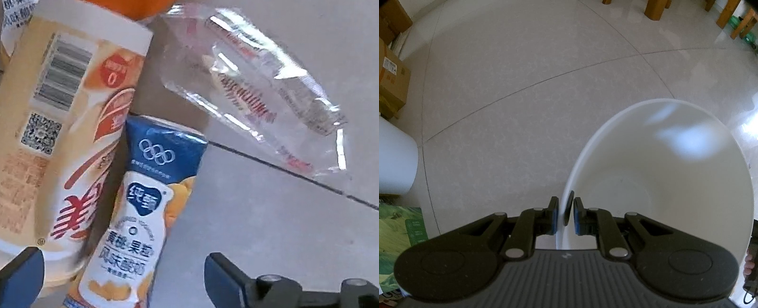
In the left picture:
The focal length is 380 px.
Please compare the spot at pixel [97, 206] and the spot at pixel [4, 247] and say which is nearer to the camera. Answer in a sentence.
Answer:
It looks like the spot at pixel [4, 247] is nearer.
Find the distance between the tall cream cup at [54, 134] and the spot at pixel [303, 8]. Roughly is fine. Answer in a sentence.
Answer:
I'd say 7 in.
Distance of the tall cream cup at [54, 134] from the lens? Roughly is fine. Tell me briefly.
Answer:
About 6 in.
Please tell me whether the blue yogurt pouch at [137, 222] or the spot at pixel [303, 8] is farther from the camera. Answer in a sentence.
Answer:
The spot at pixel [303, 8], it's more distant.
